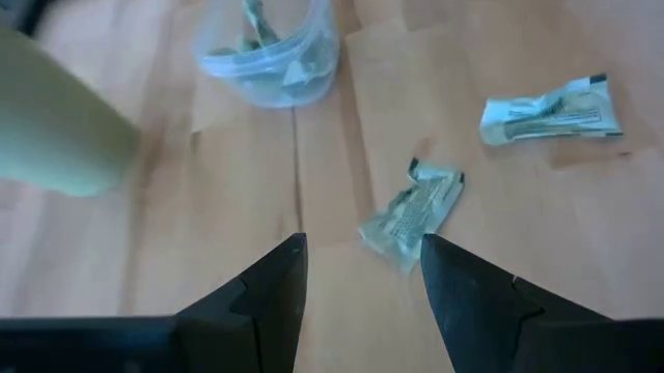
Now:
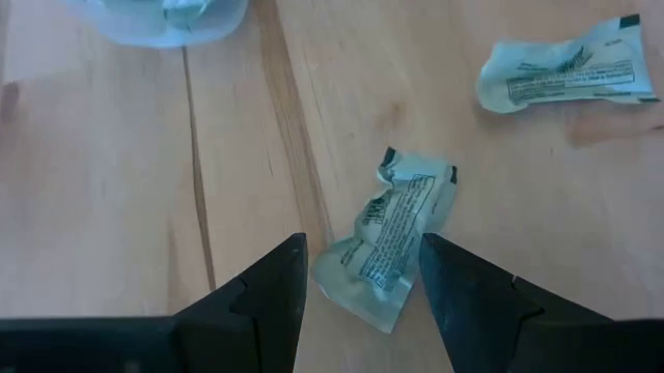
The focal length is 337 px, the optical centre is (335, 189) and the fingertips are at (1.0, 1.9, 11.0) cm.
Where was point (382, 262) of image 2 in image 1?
[404, 227]
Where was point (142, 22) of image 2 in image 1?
[268, 92]
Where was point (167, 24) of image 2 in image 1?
[283, 93]
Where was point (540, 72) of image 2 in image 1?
[526, 116]
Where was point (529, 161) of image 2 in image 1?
[518, 176]
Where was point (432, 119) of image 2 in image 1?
[450, 146]
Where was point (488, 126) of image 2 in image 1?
[489, 154]
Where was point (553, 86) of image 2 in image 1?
[537, 126]
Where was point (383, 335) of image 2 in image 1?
[404, 274]
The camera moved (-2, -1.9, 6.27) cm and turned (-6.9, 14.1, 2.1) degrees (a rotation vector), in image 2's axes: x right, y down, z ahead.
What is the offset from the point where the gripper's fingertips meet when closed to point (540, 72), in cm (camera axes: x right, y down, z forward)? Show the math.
In image 1: (526, 116)
Lens distortion: small
Without the rotation = (526, 116) rotated by (6.9, -14.1, -2.1) degrees = (429, 76)
Parallax in x = 429 - 540 = -111 px
Pixels from centre = 429 - 335 = 94 px
Depth = (focal length × move right - pixels from centre × move ahead) / parallax = (337 × (-2) - 94 × 6.27) / (-111) = (-674 - 589.38) / (-111) = -1263.38 / (-111) = 11.4 cm
Right of the camera = (x - centre x) × depth / focal length = (540 - 335) × 11.4 / 337 = 6.9 cm
Down from the camera = (y - centre y) × depth / focal length = (72 - 189) × 11.4 / 337 = -4.0 cm
From the fingertips = (right, down, depth) - fingertips = (6.9, -4.0, 11.4) - (1.0, 1.9, 11.0) = (5.9, -5.9, 0.4) cm
Would closing now pinch that exact spot? no
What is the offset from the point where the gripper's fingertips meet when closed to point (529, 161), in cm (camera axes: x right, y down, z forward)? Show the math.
In image 1: (518, 176)
Lens distortion: small
Without the rotation = (518, 176) rotated by (6.9, -14.1, -2.1) degrees = (422, 133)
Parallax in x = 422 - 529 = -107 px
Pixels from centre = 422 - 335 = 87 px
Depth = (focal length × move right - pixels from centre × move ahead) / parallax = (337 × (-2) - 87 × 6.27) / (-107) = (-674 - 545.49) / (-107) = -1219.49 / (-107) = 11.4 cm
Right of the camera = (x - centre x) × depth / focal length = (529 - 335) × 11.4 / 337 = 6.6 cm
Down from the camera = (y - centre y) × depth / focal length = (161 - 189) × 11.4 / 337 = -0.9 cm
From the fingertips = (right, down, depth) - fingertips = (6.6, -0.9, 11.4) - (1.0, 1.9, 11.0) = (5.6, -2.8, 0.4) cm
Would closing now pinch that exact spot? no
